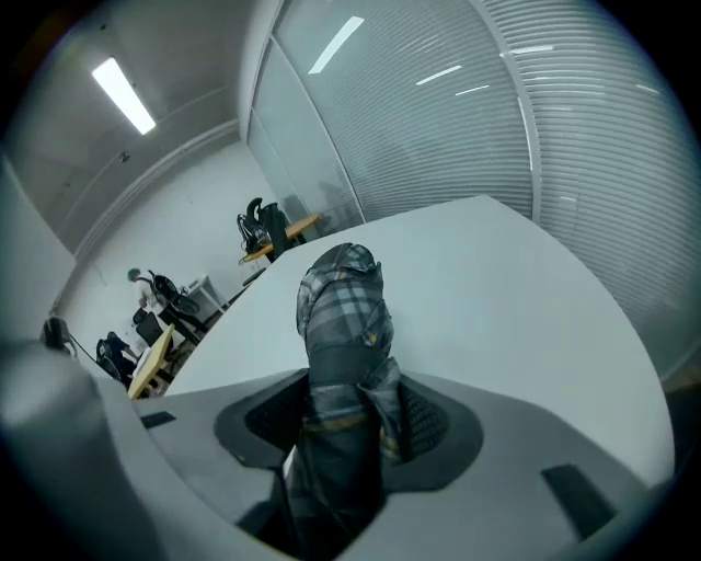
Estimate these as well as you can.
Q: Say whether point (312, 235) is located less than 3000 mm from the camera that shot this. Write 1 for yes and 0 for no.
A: 1
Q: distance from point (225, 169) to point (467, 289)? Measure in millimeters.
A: 3252 mm
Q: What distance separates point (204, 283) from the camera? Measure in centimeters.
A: 209.7 cm
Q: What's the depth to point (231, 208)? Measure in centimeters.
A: 214.5 cm
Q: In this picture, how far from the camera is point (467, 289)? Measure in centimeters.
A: 22.5 cm
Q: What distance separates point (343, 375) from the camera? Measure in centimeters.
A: 8.2 cm
